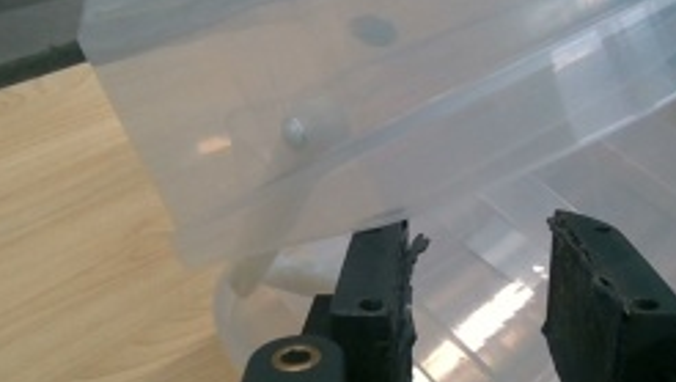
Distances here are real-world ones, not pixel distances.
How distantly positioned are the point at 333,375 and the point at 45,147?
15.74 inches

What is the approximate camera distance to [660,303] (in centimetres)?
7.0

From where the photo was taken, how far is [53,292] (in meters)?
0.339

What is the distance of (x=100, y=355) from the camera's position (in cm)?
31.3

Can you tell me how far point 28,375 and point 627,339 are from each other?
30.7 cm

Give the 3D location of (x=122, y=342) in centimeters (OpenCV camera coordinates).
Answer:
(-10.9, 7.8, 31.9)

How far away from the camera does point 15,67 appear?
55.79 inches

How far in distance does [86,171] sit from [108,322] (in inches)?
4.67

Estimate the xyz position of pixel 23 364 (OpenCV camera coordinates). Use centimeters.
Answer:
(-15.2, 8.5, 30.8)

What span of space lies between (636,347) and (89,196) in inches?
14.61

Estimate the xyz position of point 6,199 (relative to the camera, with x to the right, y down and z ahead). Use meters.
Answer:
(-0.195, 0.006, 0.385)

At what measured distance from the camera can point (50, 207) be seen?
0.382 meters

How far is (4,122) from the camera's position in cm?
43.2

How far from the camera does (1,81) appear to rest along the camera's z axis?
138.4 centimetres

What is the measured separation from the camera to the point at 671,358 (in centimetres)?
6.9

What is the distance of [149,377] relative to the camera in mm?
305

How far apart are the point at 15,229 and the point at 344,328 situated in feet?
1.132
